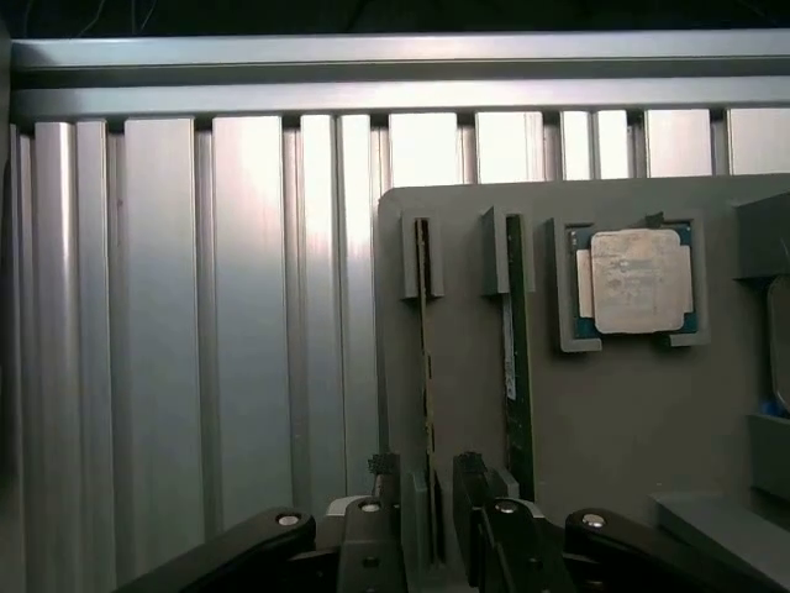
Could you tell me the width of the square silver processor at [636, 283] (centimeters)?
about 4.8 cm
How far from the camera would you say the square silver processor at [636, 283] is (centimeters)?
about 20.2 cm
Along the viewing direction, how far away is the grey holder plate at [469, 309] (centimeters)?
about 21.4 cm
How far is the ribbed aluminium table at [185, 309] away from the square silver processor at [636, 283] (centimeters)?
about 19.6 cm
